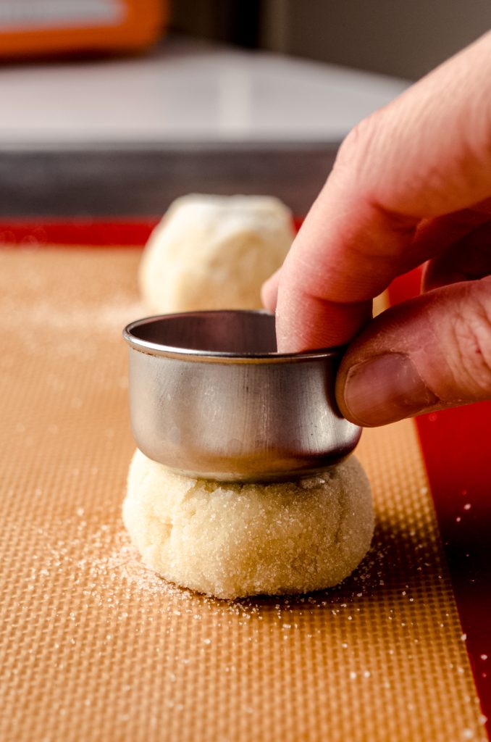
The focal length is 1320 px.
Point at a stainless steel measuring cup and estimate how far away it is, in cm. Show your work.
Location: (232, 399)
Endpoints: (129, 361), (357, 441)
Span in pixels = √((357 - 129)² + (441 - 361)²) = 242 px
True span ≈ 5.3 cm
Depth = focal length × true span / span in pixels = 1320 × 5.3 / 242 = 28.9 cm
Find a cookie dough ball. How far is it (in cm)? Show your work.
Location: (250, 528)
Endpoints: (125, 524), (372, 532)
Span in pixels = √((372 - 125)² + (532 - 524)²) = 247 px
True span ≈ 5.6 cm
Depth = focal length × true span / span in pixels = 1320 × 5.6 / 247 = 29.9 cm
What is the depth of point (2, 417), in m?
0.409
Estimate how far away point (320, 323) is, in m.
0.282
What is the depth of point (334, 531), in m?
0.301
